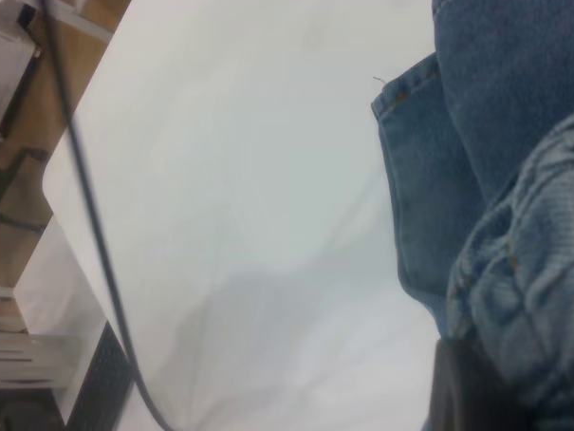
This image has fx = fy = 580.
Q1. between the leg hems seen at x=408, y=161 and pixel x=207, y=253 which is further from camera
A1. pixel x=207, y=253

